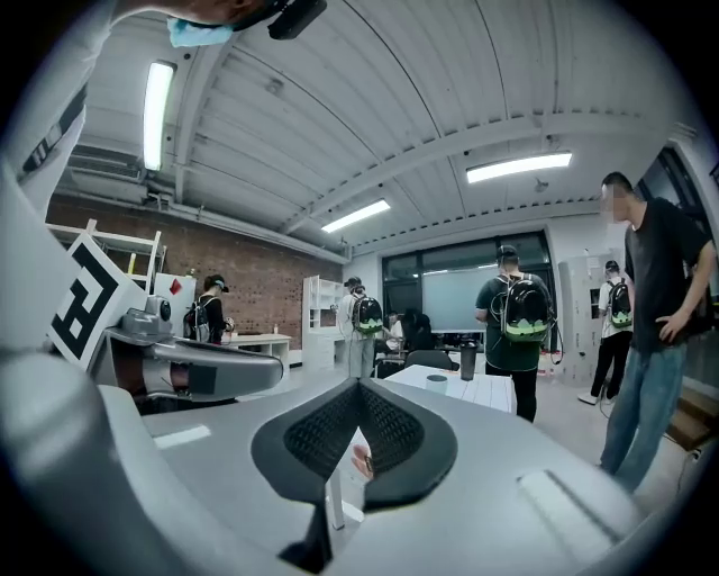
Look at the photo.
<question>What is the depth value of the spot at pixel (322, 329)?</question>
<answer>3691 mm.</answer>
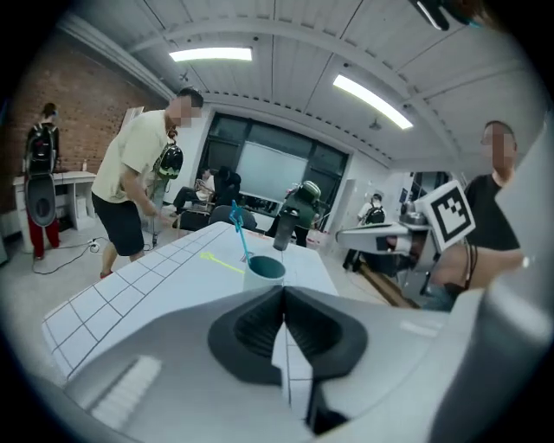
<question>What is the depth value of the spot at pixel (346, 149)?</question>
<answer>2859 mm.</answer>
